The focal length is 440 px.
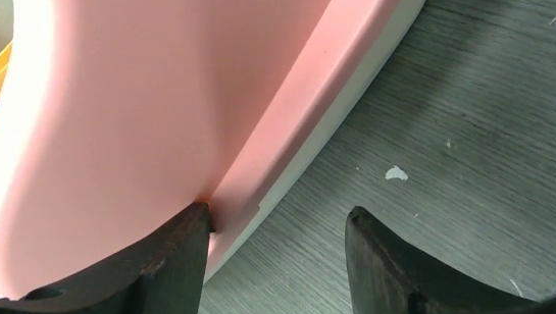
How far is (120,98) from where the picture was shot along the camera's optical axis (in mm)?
120

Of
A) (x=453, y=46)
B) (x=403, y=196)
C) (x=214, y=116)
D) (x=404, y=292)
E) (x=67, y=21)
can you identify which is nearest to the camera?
(x=404, y=292)

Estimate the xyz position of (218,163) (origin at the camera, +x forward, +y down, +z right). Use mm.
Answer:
(138, 2, -18)

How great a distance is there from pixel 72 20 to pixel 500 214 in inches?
6.16

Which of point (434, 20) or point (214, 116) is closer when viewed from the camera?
point (214, 116)

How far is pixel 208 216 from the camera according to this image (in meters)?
0.141

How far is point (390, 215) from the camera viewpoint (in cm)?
19.7

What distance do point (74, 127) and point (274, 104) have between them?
56 millimetres

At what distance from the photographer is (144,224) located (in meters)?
0.145

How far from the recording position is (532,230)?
15.9 cm

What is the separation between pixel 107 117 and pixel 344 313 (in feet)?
0.517

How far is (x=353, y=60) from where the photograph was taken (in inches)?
4.80

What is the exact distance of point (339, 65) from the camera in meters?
0.121

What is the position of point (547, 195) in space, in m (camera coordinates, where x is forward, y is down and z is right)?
(0.154, 0.014, 0.095)

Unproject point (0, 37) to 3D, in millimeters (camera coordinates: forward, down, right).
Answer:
(294, -80, -185)

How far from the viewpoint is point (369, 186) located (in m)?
0.202

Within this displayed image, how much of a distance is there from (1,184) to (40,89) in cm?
3.5

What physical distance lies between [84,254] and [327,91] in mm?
96

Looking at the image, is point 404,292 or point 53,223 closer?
point 404,292

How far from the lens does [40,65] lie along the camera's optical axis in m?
0.113

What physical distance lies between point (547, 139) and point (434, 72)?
4.8 centimetres

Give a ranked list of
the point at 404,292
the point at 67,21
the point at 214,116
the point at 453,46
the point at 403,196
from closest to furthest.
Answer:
the point at 404,292, the point at 67,21, the point at 214,116, the point at 453,46, the point at 403,196

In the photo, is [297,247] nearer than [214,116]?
No
